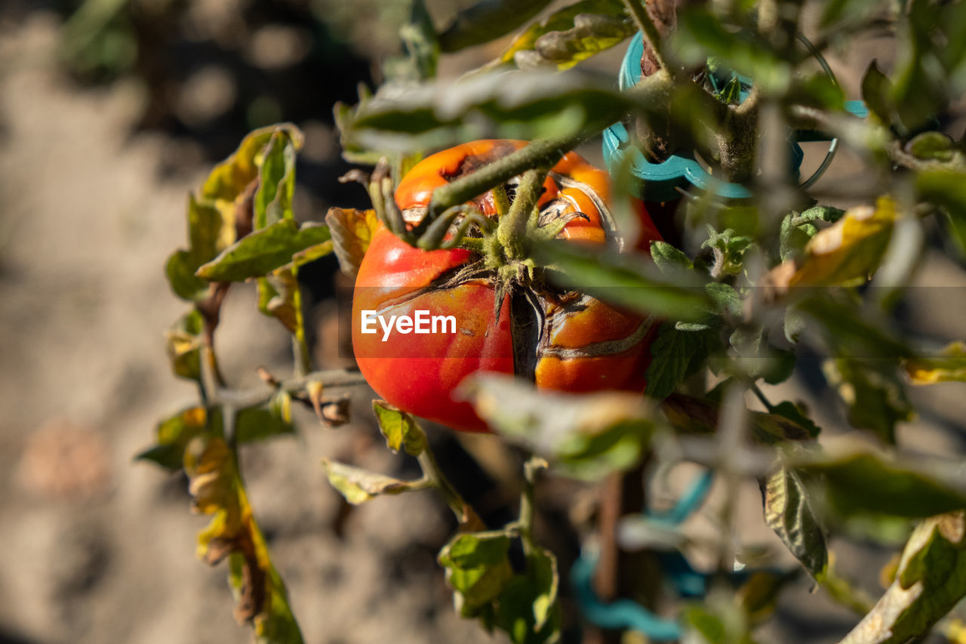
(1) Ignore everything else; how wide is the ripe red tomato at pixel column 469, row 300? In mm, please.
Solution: Around 84 mm, I'd say.
